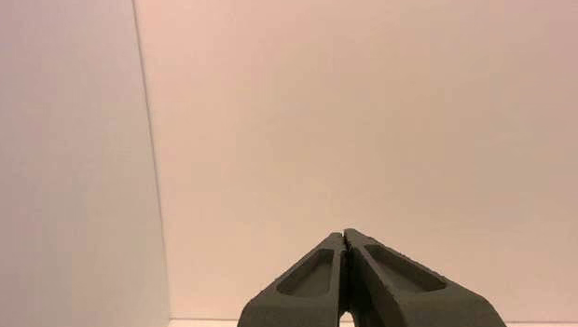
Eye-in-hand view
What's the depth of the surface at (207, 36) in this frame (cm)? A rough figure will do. 58 cm.
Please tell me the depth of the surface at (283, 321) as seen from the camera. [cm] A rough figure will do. Roughly 8 cm from the viewpoint.
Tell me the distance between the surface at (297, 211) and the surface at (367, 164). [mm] 130 mm or so.
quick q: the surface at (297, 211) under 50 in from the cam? Yes.
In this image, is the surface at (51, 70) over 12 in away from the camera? Yes.
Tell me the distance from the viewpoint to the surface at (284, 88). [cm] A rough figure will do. It's about 58 cm away.
